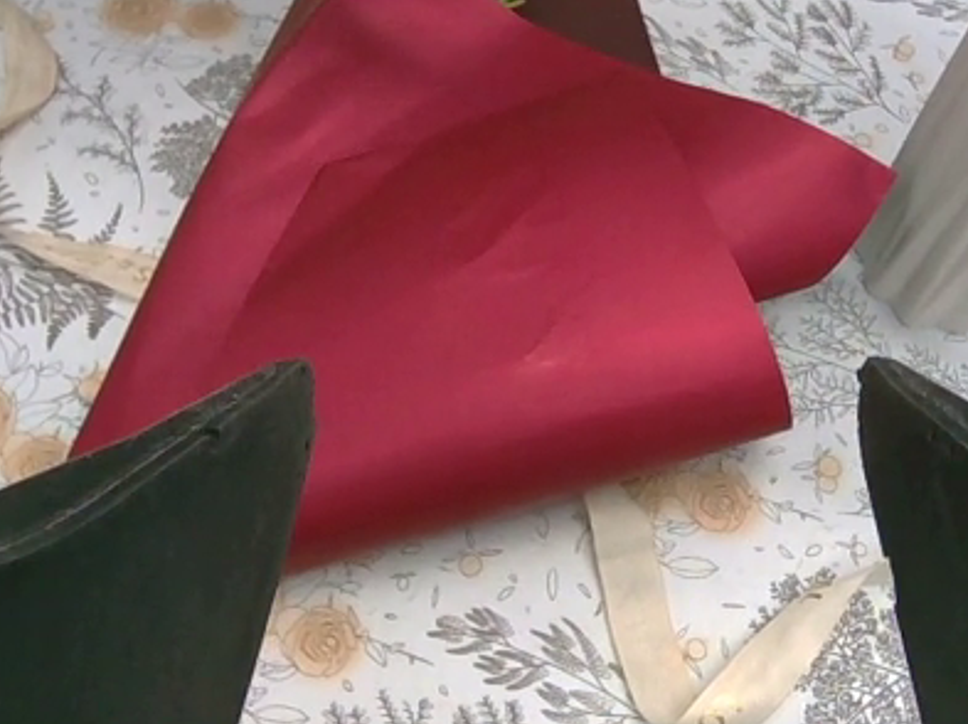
In 3D, how far are the fingertips from the beige ribbon at pixel (725, 710)? Answer: 274 mm
